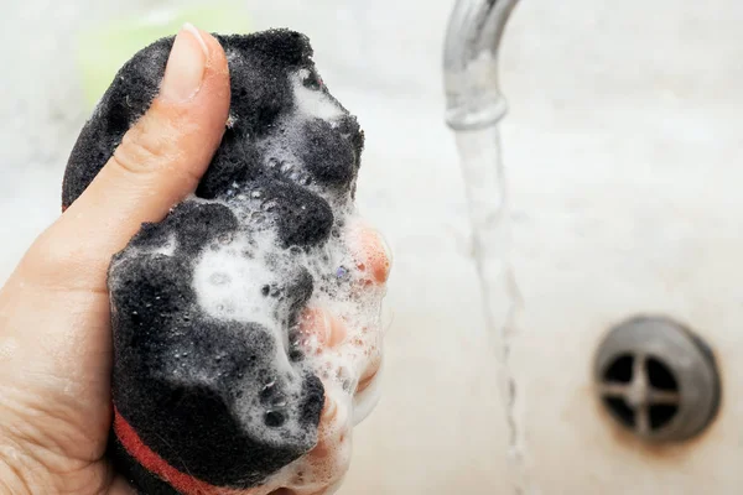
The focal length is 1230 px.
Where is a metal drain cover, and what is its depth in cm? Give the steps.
Location: (658, 379)
Edges: (609, 332), (706, 426)
Size in pixels = √((706 − 609)² + (426 − 332)²) = 135 px
Physical size ≈ 4.4 cm
Distance = focal length × physical size / size in pixels = 1230 × 4.4 / 135 = 40.1 cm
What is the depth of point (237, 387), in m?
0.207
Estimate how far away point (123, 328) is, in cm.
20.7
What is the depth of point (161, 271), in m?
0.206
